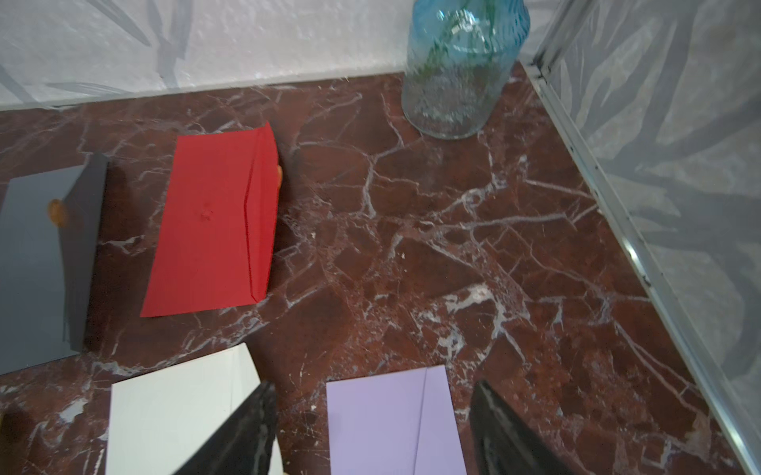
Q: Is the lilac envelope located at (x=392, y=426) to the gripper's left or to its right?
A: Right.
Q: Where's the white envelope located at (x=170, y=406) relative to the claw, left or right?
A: Left.
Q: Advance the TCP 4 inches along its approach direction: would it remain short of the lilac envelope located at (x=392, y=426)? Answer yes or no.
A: No.
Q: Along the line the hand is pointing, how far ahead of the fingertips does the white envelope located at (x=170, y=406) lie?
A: ~3.4 inches.
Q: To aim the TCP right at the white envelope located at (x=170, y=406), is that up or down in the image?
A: Down.
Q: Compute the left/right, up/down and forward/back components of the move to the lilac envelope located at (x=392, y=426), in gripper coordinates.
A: Right: 0.7 inches, down: 6.0 inches, forward: 3.1 inches.
